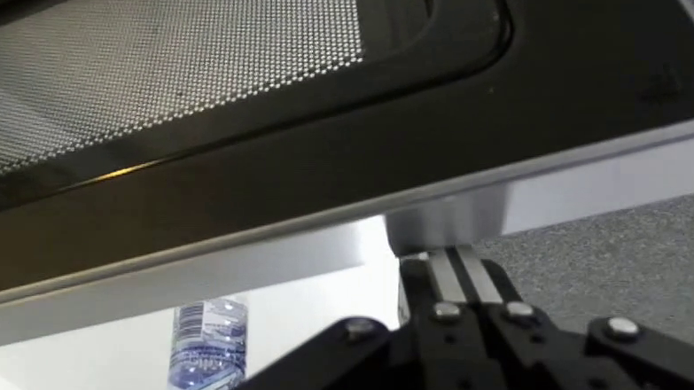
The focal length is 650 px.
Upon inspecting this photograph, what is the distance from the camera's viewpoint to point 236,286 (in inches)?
6.84

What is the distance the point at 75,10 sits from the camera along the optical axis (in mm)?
326

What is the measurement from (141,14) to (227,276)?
0.176 metres

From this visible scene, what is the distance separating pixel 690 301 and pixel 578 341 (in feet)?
9.001

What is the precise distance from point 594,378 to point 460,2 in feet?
0.368

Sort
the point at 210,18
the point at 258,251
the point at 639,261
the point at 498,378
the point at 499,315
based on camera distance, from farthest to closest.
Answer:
the point at 639,261
the point at 210,18
the point at 258,251
the point at 499,315
the point at 498,378

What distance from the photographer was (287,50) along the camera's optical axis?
9.32 inches

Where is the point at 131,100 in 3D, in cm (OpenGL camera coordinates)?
(-8.6, 3.8, -26.0)

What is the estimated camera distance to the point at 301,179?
0.161m

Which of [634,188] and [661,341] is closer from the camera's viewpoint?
[661,341]

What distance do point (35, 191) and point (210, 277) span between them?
0.239ft

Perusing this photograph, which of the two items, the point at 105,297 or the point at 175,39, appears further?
the point at 175,39

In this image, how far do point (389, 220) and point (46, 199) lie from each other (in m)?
0.110

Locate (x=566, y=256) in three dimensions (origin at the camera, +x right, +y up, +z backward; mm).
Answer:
(763, -215, -2260)

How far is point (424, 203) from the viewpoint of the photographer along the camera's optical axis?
14.6cm

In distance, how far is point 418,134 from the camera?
155 mm

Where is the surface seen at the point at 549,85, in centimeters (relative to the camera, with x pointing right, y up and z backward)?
(4.6, 2.5, -14.9)

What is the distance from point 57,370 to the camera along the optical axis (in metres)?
1.045

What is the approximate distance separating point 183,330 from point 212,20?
16.95 inches

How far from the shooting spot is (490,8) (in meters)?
0.173

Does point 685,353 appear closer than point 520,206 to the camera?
Yes

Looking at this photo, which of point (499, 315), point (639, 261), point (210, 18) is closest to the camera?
point (499, 315)

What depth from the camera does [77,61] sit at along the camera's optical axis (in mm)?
297
